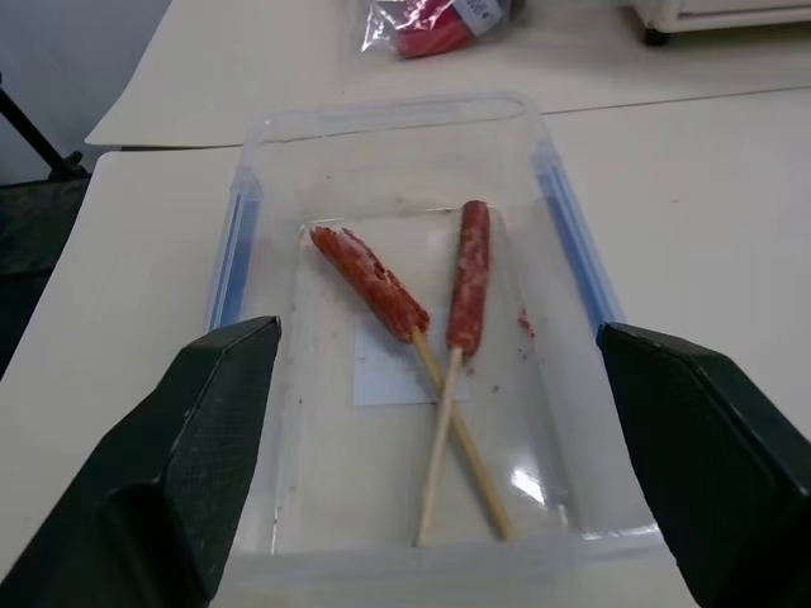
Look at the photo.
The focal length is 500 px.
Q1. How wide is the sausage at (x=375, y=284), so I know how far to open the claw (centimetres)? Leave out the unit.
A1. 1.8

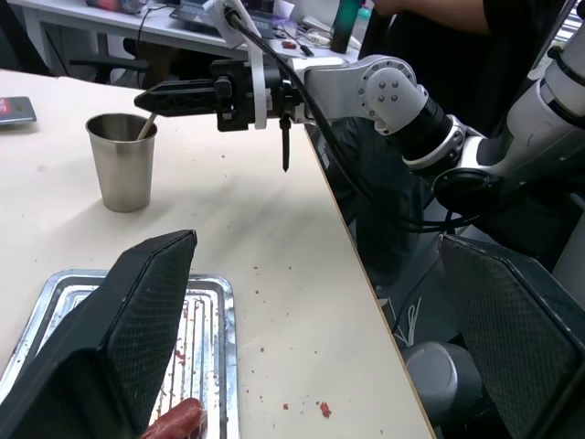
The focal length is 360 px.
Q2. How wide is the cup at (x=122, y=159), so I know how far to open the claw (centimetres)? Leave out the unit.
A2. 5.4

